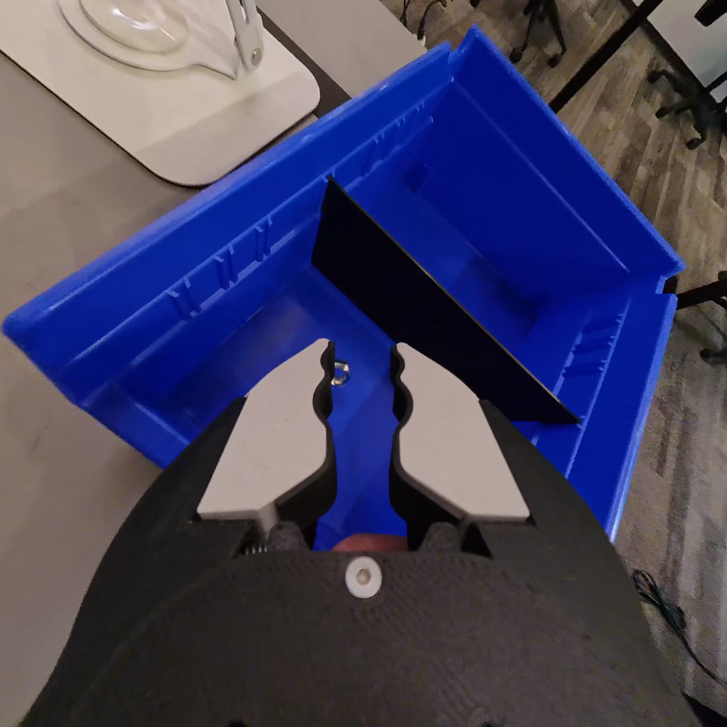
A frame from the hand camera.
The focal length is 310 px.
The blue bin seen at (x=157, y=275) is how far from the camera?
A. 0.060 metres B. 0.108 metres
B
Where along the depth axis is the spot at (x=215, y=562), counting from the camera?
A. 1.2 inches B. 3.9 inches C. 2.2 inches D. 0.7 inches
C
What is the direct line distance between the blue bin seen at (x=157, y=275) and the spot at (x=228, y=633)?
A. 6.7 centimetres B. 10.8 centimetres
B
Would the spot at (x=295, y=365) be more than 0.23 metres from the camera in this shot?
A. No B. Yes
A
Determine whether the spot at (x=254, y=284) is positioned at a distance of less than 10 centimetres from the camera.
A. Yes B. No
B
